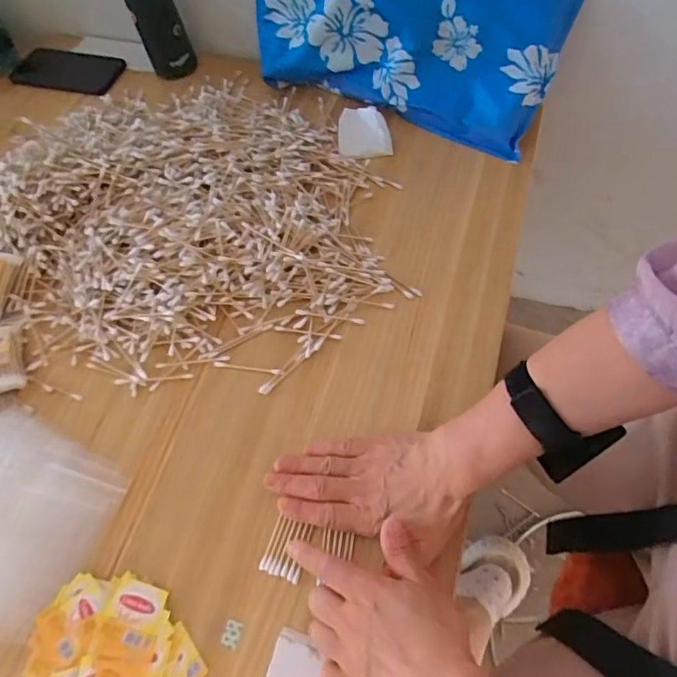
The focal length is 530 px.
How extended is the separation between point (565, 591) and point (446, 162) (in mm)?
447

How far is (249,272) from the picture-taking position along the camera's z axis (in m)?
0.532

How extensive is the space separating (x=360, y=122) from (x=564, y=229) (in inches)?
15.53

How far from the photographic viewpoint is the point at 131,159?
0.583m

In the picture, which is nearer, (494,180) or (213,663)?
(213,663)

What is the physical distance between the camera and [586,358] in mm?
348

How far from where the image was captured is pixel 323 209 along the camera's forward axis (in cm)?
57.1

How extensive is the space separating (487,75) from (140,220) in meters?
0.411

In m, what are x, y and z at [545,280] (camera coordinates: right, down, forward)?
(0.372, -0.105, 0.908)

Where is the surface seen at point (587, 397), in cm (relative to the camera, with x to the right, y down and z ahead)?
(16.9, 3.8, 35.1)

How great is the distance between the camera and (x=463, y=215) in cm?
56.0

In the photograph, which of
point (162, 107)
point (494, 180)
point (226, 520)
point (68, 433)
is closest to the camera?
point (226, 520)

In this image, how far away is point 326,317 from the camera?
525 mm

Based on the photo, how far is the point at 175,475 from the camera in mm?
484

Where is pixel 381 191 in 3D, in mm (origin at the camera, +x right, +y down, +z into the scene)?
(51, -170, 581)

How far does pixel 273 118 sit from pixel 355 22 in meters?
0.147

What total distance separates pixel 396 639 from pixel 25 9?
2.974ft

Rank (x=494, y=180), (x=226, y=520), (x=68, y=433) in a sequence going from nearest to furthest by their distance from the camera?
1. (x=226, y=520)
2. (x=68, y=433)
3. (x=494, y=180)

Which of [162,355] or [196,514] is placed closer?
[196,514]

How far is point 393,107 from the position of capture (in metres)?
0.600

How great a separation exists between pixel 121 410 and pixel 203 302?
0.124m

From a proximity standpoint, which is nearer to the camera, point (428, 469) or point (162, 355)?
point (428, 469)

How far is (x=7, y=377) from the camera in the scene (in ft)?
1.727
